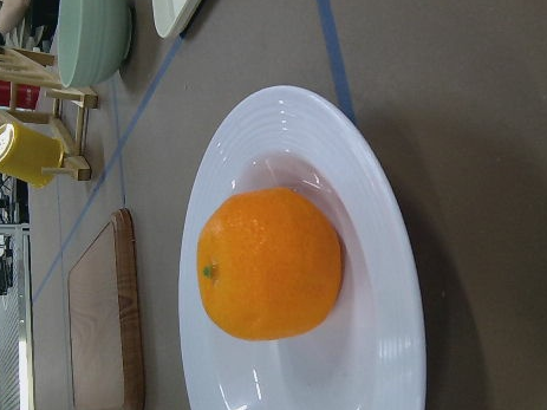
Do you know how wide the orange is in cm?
6.7
